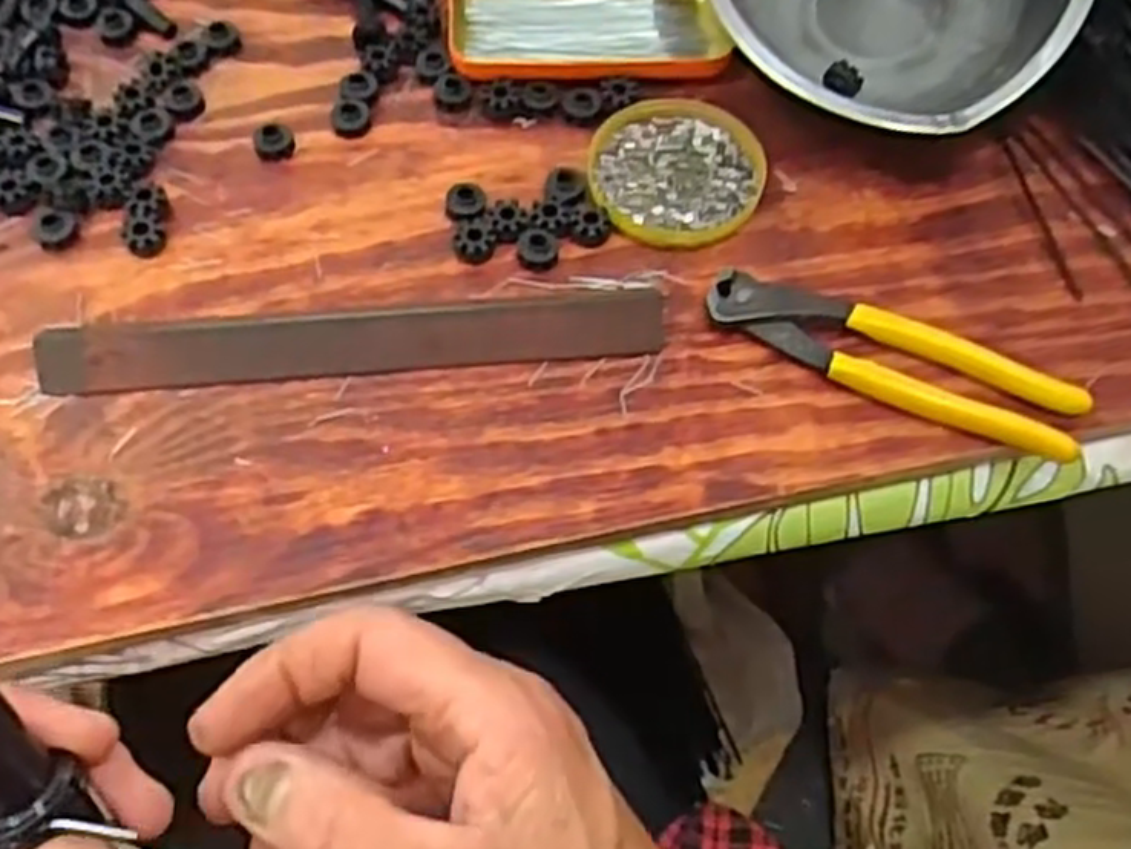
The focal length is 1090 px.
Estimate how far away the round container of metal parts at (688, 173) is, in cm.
52.5
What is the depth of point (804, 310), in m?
0.459
